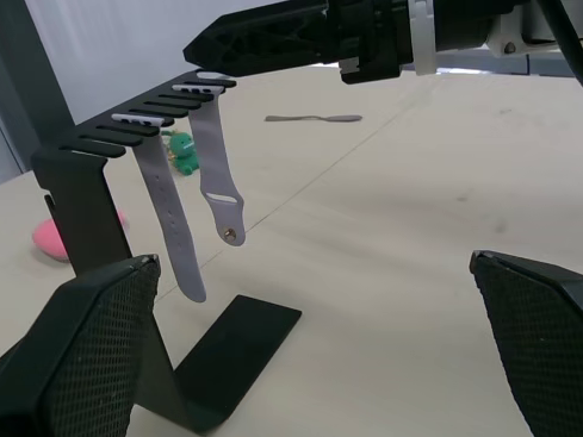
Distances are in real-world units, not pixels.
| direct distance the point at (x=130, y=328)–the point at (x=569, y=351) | 72 millimetres |
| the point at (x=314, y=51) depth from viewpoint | 221 millimetres |
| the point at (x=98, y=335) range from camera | 69 millimetres |
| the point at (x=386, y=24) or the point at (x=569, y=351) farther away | The point at (x=386, y=24) |
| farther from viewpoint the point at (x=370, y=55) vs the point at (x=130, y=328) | The point at (x=370, y=55) |
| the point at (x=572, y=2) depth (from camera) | 190 millimetres |
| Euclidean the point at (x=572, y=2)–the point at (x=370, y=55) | 84 millimetres |
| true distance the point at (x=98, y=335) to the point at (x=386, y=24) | 193 millimetres |
